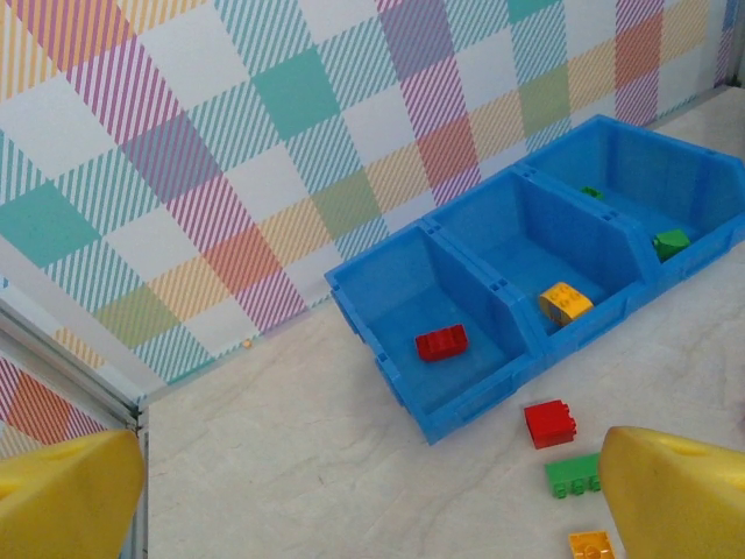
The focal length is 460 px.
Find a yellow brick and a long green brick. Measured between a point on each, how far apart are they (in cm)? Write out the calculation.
Yellow brick: pixel (562, 303), depth ≈ 53.1 cm
Long green brick: pixel (575, 474), depth ≈ 41.3 cm
Offset across the image ≈ 15.5 cm
Depth offset = 53.1 - 41.3 = 11.8 cm
Straight-line distance = √(offset across the image² + depth offset²) = √(15.5² + 11.8²) = 19.5 cm
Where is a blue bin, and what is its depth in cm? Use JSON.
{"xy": [472, 264], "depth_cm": 52.5}
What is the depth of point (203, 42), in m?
0.504
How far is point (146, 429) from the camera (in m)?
0.685
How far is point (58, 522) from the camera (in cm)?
6.9
